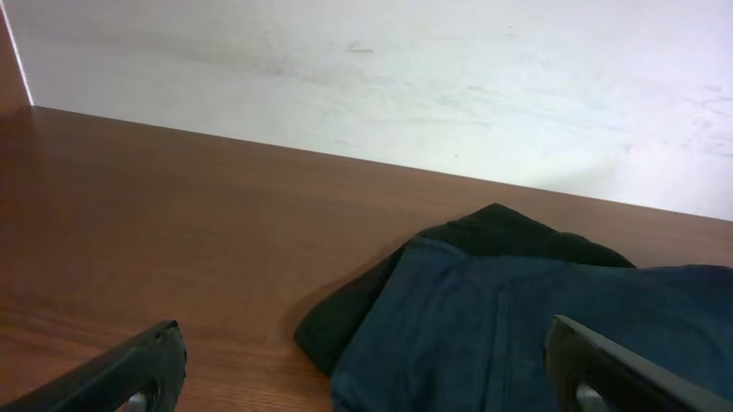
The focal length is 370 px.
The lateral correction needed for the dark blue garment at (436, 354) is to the right.
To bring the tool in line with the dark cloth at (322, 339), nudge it left.
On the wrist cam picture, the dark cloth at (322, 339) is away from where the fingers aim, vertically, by 14.9 cm down.
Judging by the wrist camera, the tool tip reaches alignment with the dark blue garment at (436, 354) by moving down.
